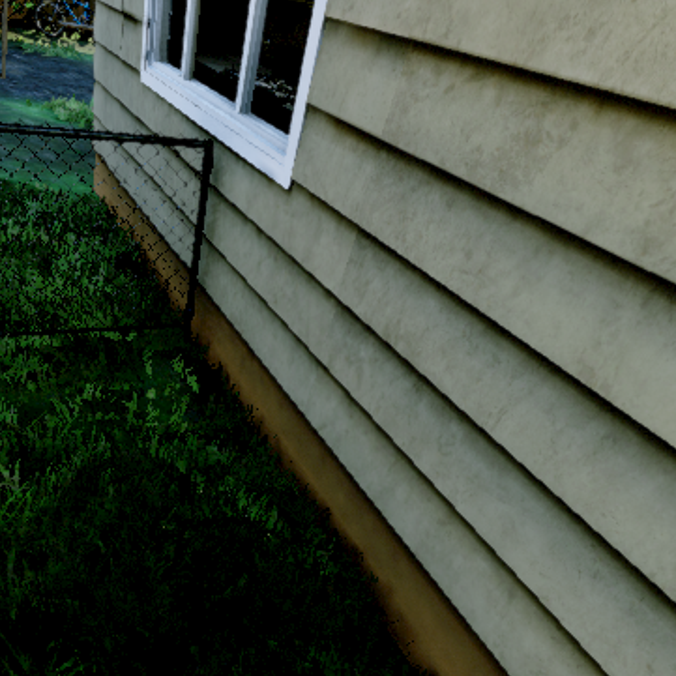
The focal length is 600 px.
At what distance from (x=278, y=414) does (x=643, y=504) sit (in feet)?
5.13

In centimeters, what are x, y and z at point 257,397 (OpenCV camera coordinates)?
(-38, 29, 272)

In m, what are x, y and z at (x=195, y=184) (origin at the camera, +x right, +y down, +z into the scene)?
(-0.75, -0.76, 3.15)

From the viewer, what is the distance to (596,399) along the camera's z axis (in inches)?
53.3

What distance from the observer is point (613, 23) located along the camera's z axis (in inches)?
52.4

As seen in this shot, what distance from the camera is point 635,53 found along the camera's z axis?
1.29m

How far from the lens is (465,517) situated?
5.37 ft

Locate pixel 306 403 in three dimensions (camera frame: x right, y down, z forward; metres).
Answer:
(-0.14, 0.27, 2.31)

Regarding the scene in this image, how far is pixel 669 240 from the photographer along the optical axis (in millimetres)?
1232

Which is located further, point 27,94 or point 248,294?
point 27,94

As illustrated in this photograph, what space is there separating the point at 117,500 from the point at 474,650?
1.26m

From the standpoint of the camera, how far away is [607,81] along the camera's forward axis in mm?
1331

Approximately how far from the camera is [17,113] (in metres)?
6.80

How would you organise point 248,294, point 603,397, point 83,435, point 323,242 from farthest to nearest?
1. point 248,294
2. point 83,435
3. point 323,242
4. point 603,397

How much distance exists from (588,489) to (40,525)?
1.57m

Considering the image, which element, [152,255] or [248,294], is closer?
[248,294]

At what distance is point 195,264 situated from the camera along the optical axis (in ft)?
10.1

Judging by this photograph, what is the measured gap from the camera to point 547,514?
4.74 feet

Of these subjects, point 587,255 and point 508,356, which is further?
point 508,356

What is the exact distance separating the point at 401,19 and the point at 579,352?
1045mm

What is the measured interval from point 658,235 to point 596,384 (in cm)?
30

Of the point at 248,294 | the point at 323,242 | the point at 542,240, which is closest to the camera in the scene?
the point at 542,240

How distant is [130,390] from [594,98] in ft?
6.94
